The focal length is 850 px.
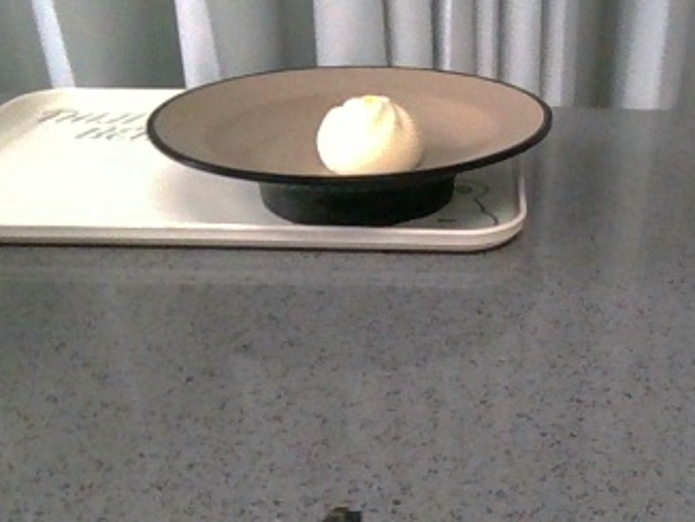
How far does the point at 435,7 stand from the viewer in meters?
0.715

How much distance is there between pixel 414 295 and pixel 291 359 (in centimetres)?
7.7

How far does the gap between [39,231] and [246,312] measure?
0.478 feet

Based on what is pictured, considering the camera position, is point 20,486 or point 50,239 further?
point 50,239

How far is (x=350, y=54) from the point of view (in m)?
0.731

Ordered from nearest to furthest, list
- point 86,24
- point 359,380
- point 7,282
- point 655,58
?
point 359,380
point 7,282
point 655,58
point 86,24

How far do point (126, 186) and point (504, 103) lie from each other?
244 millimetres

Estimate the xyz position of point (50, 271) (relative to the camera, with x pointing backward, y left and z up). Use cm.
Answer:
(-46.0, 15.0, -0.7)

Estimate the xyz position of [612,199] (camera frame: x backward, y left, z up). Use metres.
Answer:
(-0.514, -0.164, 0.039)

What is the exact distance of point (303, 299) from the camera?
411mm

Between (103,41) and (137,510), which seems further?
(103,41)

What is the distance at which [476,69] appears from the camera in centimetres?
71.8

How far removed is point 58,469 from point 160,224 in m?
0.189

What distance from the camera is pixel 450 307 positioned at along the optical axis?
1.299ft

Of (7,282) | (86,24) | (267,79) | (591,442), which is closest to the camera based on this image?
(591,442)

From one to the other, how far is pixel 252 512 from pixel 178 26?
574mm

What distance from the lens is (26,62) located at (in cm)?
82.8

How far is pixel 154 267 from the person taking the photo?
455 mm

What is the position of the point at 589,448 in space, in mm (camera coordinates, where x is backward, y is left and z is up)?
(-292, -86, -67)

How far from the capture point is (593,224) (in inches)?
18.76

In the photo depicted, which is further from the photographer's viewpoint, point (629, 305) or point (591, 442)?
point (629, 305)

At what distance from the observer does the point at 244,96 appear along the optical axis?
1.891 feet

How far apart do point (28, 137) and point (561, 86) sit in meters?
0.413
